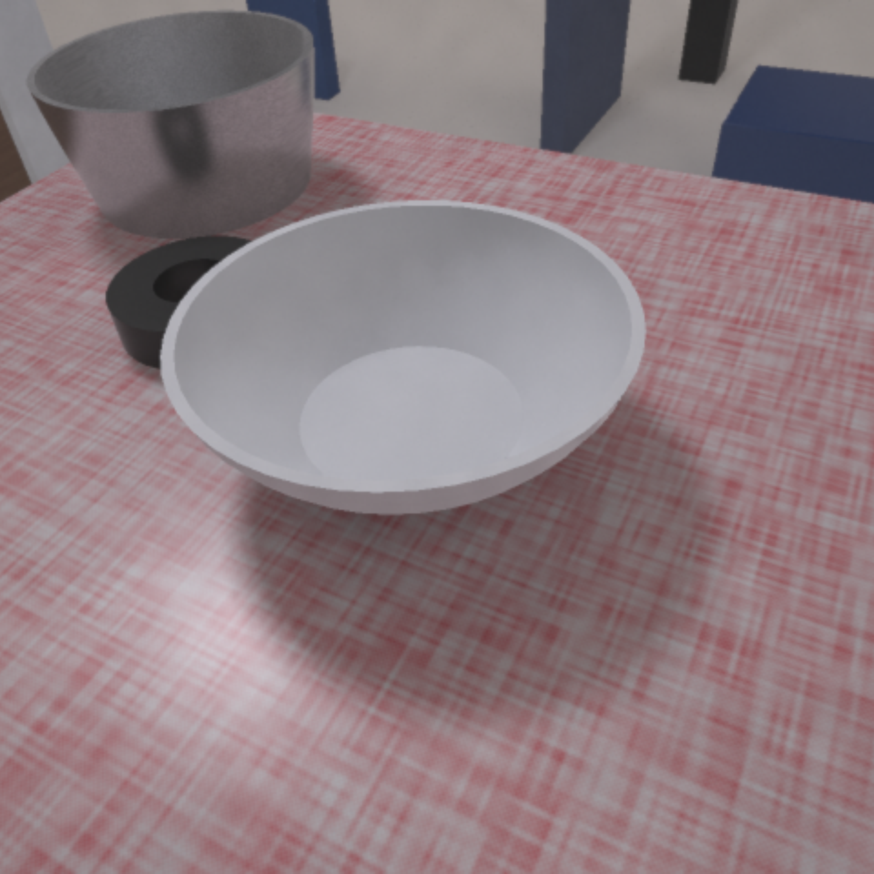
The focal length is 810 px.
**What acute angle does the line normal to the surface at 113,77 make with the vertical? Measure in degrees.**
80 deg

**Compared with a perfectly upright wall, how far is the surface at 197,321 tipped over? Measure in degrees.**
19 deg

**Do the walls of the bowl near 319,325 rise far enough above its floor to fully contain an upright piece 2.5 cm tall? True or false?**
True

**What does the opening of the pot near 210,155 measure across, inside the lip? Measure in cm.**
12.7 cm

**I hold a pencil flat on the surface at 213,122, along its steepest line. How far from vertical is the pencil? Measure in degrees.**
8 deg

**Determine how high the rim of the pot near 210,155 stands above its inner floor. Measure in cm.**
5.8 cm

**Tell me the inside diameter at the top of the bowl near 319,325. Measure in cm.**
13.7 cm

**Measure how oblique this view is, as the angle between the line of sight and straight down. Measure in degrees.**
46 deg

